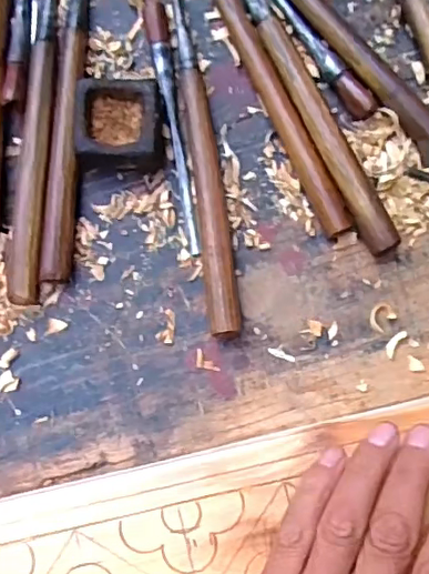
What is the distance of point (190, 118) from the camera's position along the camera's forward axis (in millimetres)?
375

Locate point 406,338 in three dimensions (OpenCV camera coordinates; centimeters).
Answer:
(11.0, 3.0, 36.2)

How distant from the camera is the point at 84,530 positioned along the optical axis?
32.1 cm

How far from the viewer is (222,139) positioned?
0.385 metres

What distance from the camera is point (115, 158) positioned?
1.219 ft

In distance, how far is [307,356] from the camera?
36.3 centimetres

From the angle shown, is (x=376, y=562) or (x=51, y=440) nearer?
(x=376, y=562)

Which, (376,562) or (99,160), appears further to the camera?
(99,160)

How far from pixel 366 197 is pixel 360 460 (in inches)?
5.92

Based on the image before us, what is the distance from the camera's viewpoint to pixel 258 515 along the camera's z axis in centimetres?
32.1

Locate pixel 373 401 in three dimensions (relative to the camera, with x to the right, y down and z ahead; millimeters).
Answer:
(91, 66, 358)

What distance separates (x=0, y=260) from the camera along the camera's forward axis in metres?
0.372

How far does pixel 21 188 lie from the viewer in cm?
36.6

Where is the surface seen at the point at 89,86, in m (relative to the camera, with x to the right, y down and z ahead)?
(-0.071, -0.112, 0.359)

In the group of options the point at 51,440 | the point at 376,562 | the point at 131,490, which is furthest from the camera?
the point at 51,440

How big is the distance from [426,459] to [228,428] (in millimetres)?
114

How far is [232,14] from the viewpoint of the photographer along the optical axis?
38.5cm

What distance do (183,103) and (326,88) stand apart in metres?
0.086

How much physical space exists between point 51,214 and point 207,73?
0.129 meters

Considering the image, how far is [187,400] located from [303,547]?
11.3 cm

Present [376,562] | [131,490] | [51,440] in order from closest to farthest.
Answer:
[376,562] < [131,490] < [51,440]

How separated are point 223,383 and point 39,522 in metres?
0.126

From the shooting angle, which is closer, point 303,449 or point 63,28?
point 303,449
